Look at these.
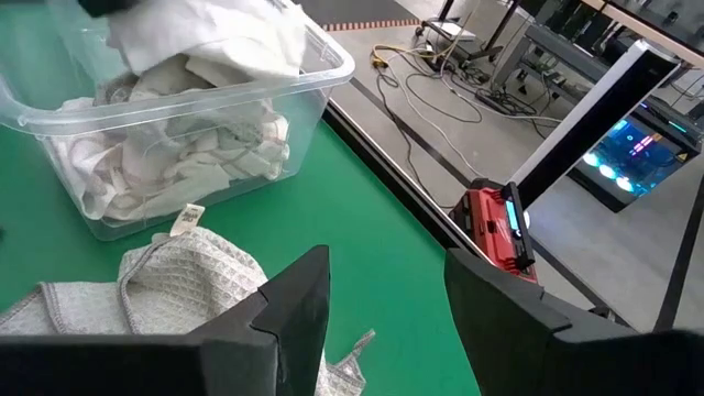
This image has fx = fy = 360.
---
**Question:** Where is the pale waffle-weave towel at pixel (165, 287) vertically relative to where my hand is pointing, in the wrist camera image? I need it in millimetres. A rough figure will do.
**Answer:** 92 down

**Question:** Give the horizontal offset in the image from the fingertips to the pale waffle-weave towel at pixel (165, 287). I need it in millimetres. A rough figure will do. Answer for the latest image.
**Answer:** 148 left

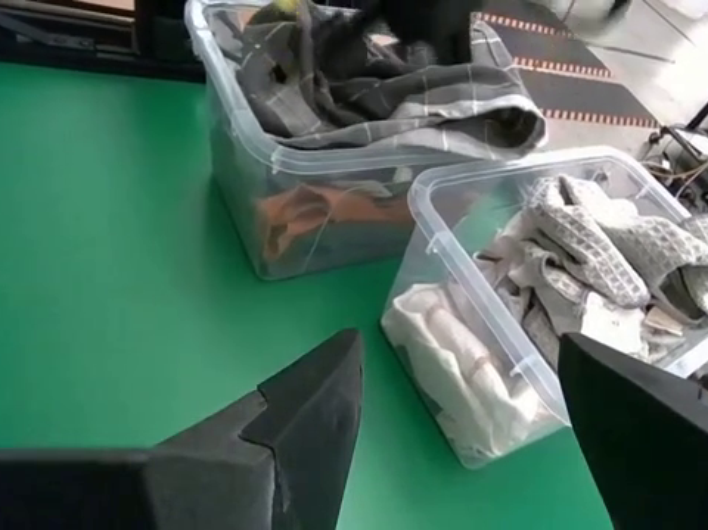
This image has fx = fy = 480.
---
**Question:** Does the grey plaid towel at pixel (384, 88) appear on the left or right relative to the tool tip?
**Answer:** left

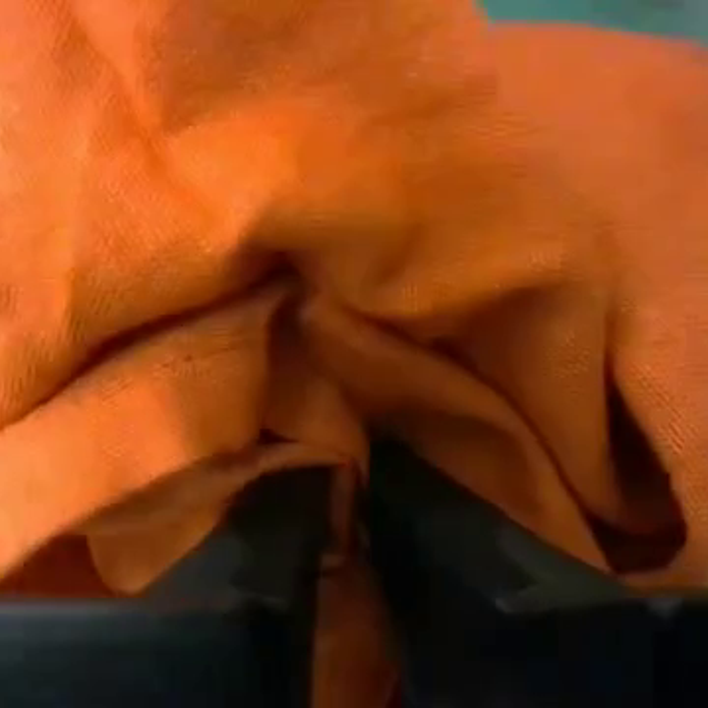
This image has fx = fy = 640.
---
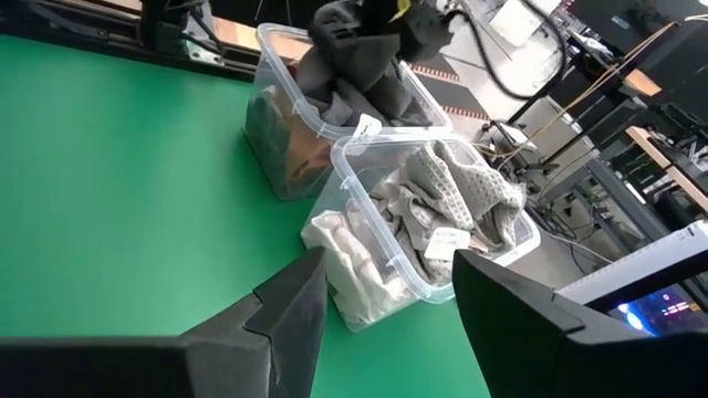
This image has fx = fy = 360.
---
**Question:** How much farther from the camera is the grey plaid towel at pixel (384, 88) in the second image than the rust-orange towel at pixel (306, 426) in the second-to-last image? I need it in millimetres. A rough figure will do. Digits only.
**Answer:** 204

